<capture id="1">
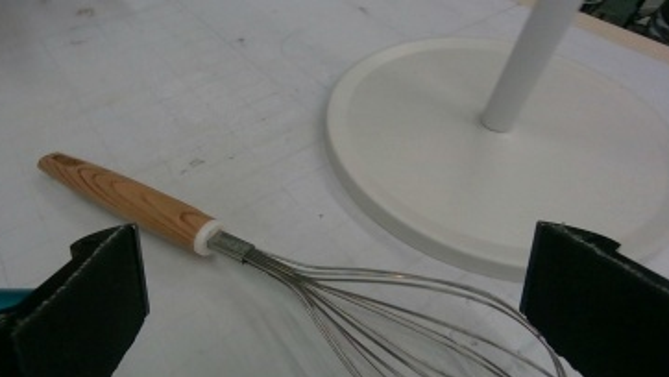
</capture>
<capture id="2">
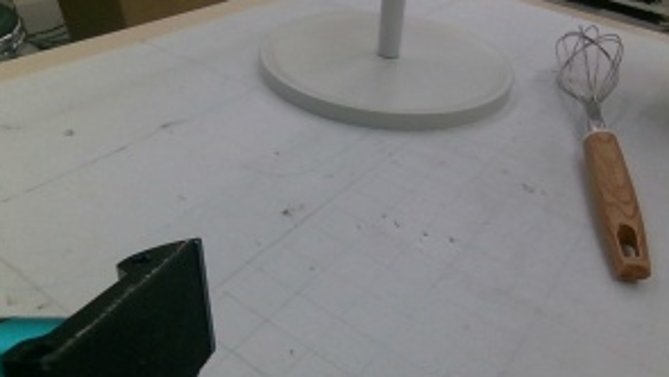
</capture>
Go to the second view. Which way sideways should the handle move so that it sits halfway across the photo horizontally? Left.
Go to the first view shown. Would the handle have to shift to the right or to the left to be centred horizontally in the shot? Right.
